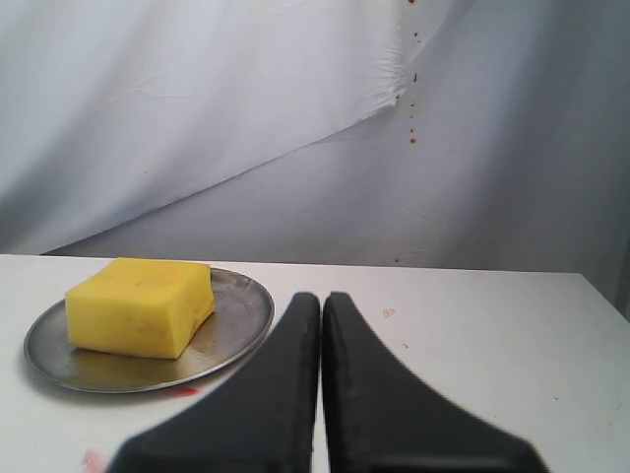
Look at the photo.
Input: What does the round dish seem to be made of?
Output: Metal
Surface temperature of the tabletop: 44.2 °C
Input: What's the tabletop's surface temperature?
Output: 44.2 °C
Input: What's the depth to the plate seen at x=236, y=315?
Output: The depth is 58.4 cm.
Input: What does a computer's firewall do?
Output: It monitors network traffic and blocks connections that aren't allowed.
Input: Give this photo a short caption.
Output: Yellow block on a round dish
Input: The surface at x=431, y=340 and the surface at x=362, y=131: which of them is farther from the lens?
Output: My answer is the surface at x=362, y=131.
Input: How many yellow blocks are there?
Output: Just one
